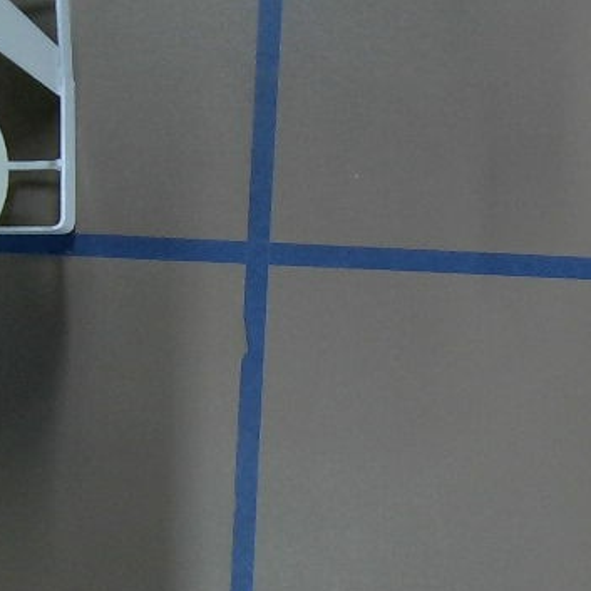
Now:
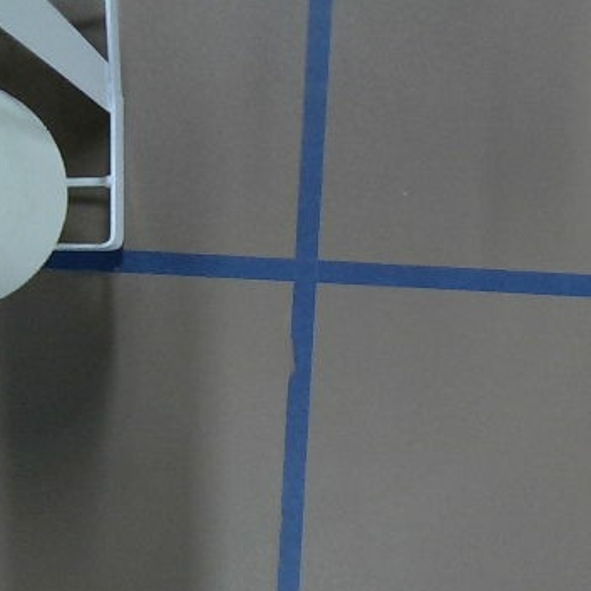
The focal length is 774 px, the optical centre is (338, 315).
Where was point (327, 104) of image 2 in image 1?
[278, 88]
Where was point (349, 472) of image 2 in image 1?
[302, 455]
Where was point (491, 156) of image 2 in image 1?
[441, 139]
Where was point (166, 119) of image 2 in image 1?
[117, 103]
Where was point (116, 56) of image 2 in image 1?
[67, 40]
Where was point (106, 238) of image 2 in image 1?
[56, 221]
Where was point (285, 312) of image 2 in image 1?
[237, 295]
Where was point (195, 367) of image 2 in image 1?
[147, 350]
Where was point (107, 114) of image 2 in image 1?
[57, 98]
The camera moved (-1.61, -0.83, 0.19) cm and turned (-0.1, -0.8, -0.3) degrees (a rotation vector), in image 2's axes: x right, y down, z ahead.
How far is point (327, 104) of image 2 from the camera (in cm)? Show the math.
In image 1: (278, 88)
Lens distortion: small
With the camera's turn undone = (278, 88) rotated by (0.1, 0.8, 0.3) degrees = (290, 86)
Parallax in x = 290 − 327 = -37 px
Pixels from centre = 290 − 338 = -48 px
Depth = (focal length × move right − pixels from centre × move ahead) ÷ parallax = (774 × (-1.61) − (-48) × 0.19) ÷ (-37) = (-1246.14 − (-9.12)) ÷ (-37) = -1237.02 ÷ (-37) = 33.4 cm
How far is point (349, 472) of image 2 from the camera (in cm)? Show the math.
In image 1: (302, 455)
Lens distortion: small
With the camera's turn undone = (302, 455) rotated by (0.1, 0.8, 0.3) degrees = (312, 453)
Parallax in x = 312 − 349 = -37 px
Pixels from centre = 312 − 338 = -26 px
Depth = (focal length × move right − pixels from centre × move ahead) ÷ parallax = (774 × (-1.61) − (-26) × 0.19) ÷ (-37) = (-1246.14 − (-4.94)) ÷ (-37) = -1241.2 ÷ (-37) = 33.5 cm
